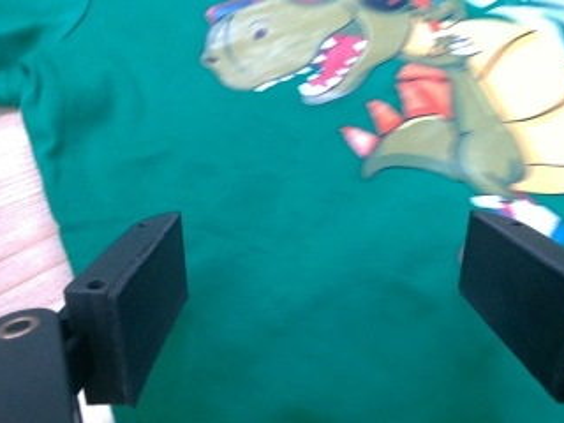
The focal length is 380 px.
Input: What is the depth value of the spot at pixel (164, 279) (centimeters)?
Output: 8.0 cm
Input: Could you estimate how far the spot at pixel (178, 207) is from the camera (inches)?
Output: 4.8 in
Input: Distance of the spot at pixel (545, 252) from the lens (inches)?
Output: 2.8 in
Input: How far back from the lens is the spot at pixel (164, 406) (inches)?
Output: 3.8 in
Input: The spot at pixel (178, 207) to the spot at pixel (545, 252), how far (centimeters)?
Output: 9.8 cm
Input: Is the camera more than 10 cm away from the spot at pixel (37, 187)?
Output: yes
